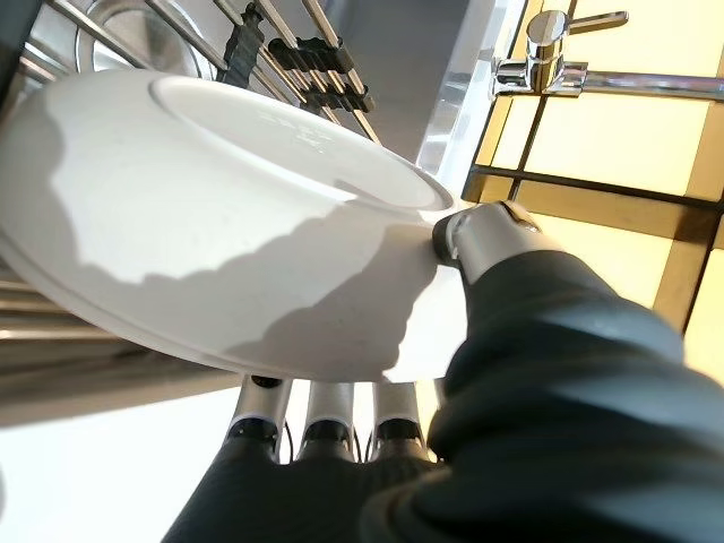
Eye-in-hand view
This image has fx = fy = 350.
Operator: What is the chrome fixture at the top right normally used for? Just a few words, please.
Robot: Running water at a sink
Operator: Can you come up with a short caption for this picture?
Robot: Robot hand on dish duty in the sunshine
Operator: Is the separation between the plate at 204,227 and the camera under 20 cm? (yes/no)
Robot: yes
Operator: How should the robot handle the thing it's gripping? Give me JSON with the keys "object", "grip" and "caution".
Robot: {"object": "white dish", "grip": "hold firmly by the rim", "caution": "avoid knocking it against the metal rack or sink"}
